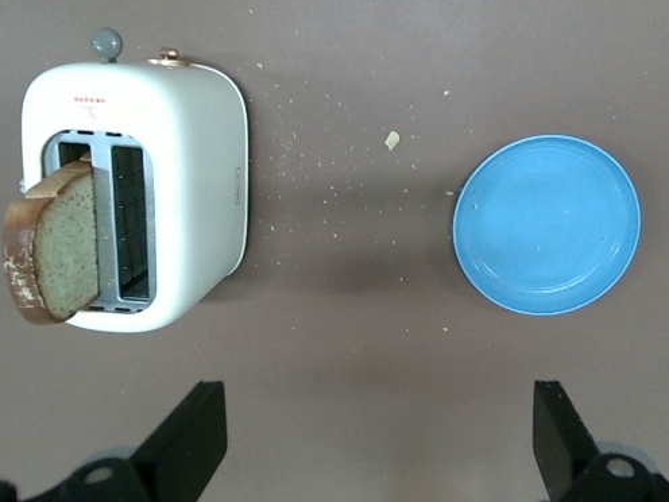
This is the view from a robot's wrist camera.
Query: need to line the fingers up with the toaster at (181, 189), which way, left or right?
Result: It's left for the toaster at (181, 189).
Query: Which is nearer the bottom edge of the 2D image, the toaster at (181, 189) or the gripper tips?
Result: The gripper tips are closer to the bottom edge than the toaster at (181, 189).
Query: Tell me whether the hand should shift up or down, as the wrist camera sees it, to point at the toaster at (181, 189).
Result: Up in the wrist-cam view.
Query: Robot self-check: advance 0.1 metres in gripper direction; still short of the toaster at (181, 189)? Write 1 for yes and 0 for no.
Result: 1
